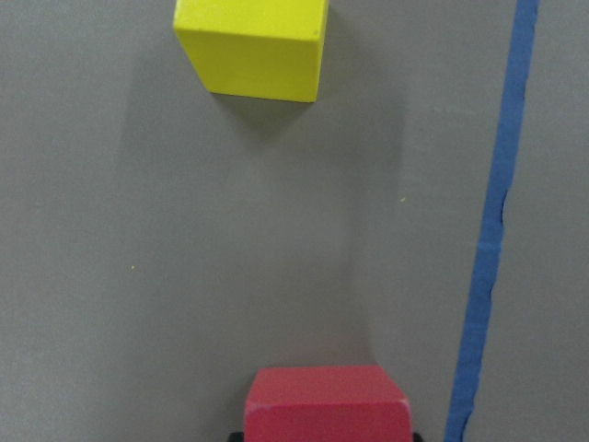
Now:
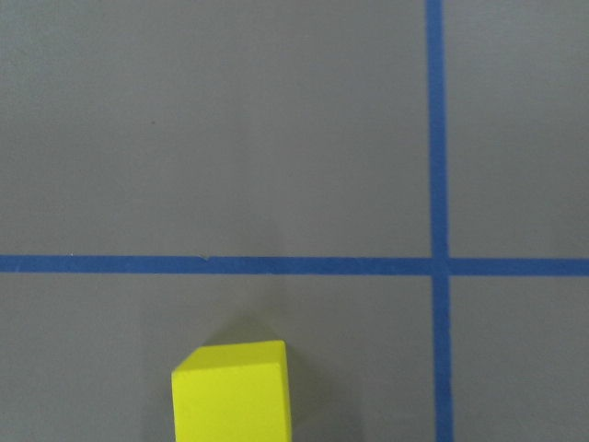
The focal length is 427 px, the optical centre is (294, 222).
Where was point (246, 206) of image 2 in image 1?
out of view
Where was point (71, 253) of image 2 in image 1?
out of view
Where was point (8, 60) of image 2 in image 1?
out of view
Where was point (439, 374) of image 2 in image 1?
[513, 78]
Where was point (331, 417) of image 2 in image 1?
[368, 104]
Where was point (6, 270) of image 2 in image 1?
out of view
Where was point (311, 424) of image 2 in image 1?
[342, 108]
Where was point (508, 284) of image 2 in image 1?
out of view
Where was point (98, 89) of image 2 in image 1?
out of view
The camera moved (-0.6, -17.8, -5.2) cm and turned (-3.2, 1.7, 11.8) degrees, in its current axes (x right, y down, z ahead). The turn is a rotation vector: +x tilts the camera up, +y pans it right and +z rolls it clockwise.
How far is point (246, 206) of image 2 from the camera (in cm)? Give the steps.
Same point in image 1: out of view, so can't triangulate
Depth by eye: about 24.6 cm
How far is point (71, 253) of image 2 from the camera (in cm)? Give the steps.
Same point in image 1: out of view, so can't triangulate
Depth by eye: about 24.7 cm
